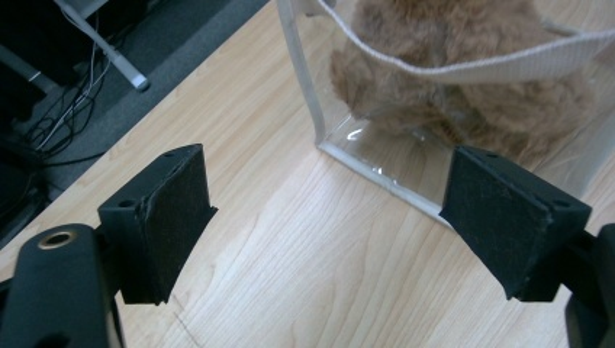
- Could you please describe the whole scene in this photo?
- A light wood-grain surface fills most of the view, with the two black fingers of a gripper reaching in from the lower left and right. Near the top right is a clear plastic bag or container with whitish edging, with something brown and fluffy inside. At the upper left, beyond the surface, there are dark cables and a grey carpeted floor.
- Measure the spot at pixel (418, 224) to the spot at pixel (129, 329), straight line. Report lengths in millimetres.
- 280 mm
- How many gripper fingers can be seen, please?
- Two.
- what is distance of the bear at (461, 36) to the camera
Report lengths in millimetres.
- 176 mm
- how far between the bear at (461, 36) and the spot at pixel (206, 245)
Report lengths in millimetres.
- 275 mm
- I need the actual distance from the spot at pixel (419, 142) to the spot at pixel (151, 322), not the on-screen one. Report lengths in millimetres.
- 305 mm
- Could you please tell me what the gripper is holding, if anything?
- Nothing; it's open and empty.
